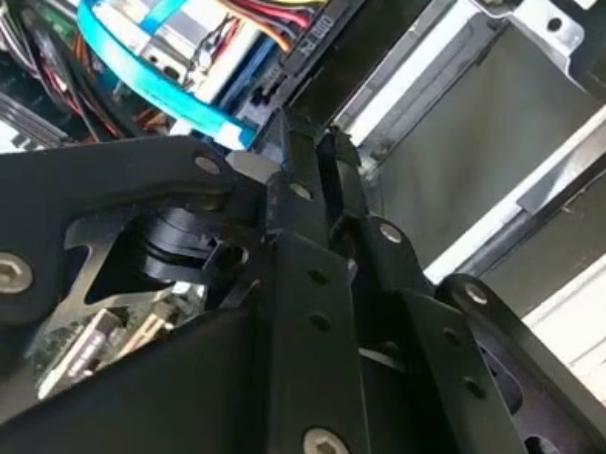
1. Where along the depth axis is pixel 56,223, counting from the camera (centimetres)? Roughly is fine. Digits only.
8
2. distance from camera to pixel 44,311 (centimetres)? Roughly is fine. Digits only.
7
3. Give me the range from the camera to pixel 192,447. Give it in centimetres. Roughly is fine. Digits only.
6
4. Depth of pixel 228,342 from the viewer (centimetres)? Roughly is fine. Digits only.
8
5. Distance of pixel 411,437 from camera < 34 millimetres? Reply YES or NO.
NO
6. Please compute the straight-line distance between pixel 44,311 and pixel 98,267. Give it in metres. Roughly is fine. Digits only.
0.03
